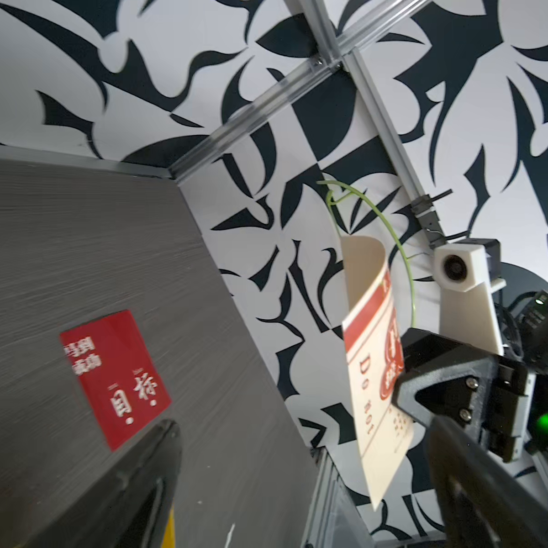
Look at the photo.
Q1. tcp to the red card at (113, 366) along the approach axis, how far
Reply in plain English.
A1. 0.234 m in the pointing direction.

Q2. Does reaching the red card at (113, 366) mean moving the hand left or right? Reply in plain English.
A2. Going by the photo, left.

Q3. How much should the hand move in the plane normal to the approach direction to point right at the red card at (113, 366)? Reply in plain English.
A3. You'd move 0.241 m left and 0.201 m down.

